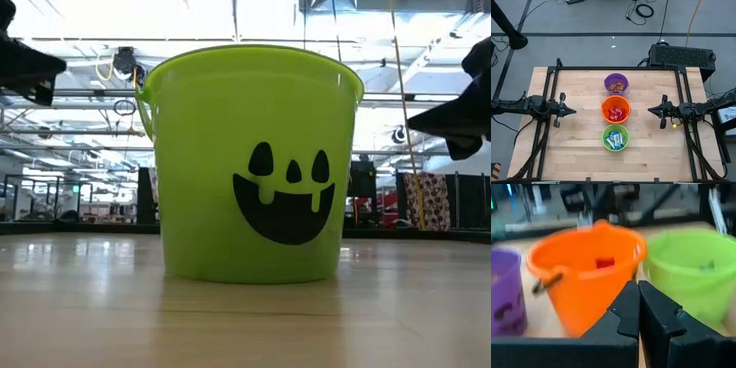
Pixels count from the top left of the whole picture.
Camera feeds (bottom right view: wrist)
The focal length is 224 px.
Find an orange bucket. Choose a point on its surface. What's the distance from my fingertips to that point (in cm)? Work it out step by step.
Where the fingertips would meet: at (638, 295), depth ≈ 11.0 cm
Orange bucket: at (585, 274), depth ≈ 25.5 cm
Forward = object depth - fingertip depth = 25.5 - 11.0 = 14.5 cm
Right of the fingertips ≈ -4.7 cm
Down from the fingertips ≈ 0.2 cm
Total distance = √(forward² + right² + down²) = √(14.5² + (-4.7)² + 0.2²) = 15.2 cm
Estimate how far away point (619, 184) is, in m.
0.525
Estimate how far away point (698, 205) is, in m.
0.826
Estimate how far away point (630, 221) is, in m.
0.778
